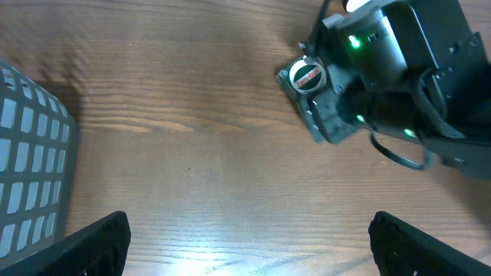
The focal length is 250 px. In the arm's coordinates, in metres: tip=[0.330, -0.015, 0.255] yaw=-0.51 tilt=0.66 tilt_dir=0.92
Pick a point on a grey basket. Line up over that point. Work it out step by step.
Grey basket: pixel (38, 126)
Going straight down, the gripper lands at: (226, 198)
Gap right in the image ≈ -0.194 m
Gap up in the image ≈ 0.074 m
Image right, in the arm's axes = (cos(yaw), sin(yaw)) = (cos(-0.51), sin(-0.51)) = (0.873, -0.488)
Image up, in the arm's axes = (-sin(yaw), cos(yaw)) = (0.488, 0.873)
Move = gap right × image right + gap up × image up = -0.194 × (0.873, -0.488) + 0.074 × (0.488, 0.873) = (-0.133, 0.159) m
New position = tip + move = (0.330, -0.015) + (-0.133, 0.159) = (0.197, 0.144) m
Distance to move = √((-0.133)² + 0.159²) = 0.207 m
Lined up to begin with (within 0.02 m)? 0.207 ≥ 0.02, so no
